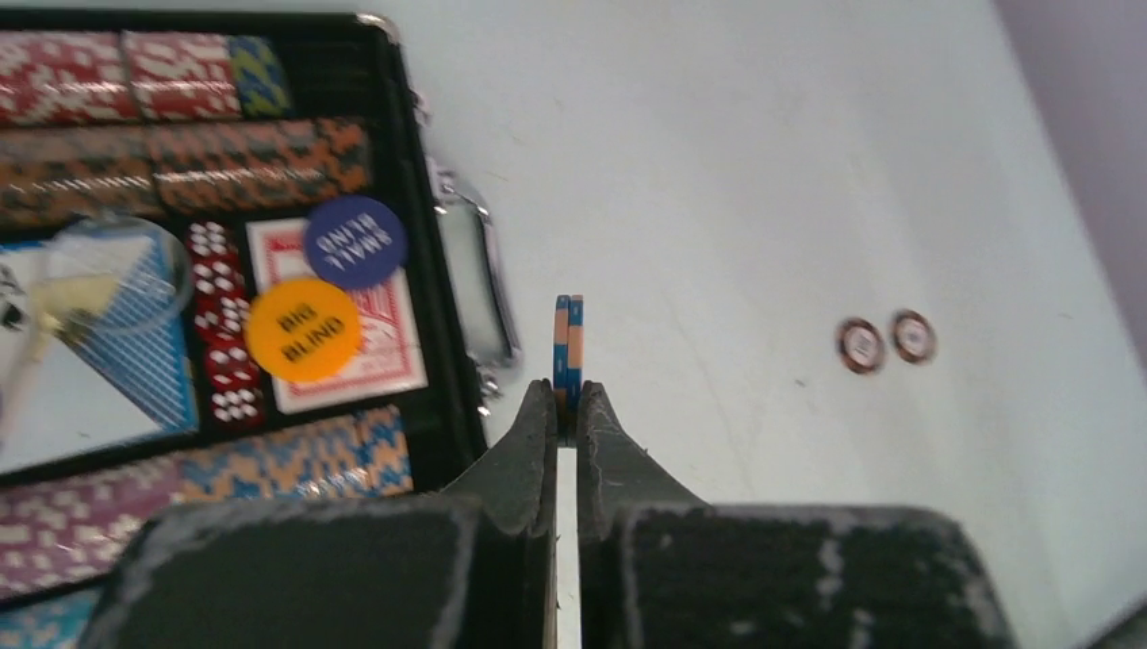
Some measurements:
What is the distance between the camera and the blue round button, in centimetres? -> 28.1
Let's figure out how wide the blue round button is. Answer in centimetres. -> 4.6
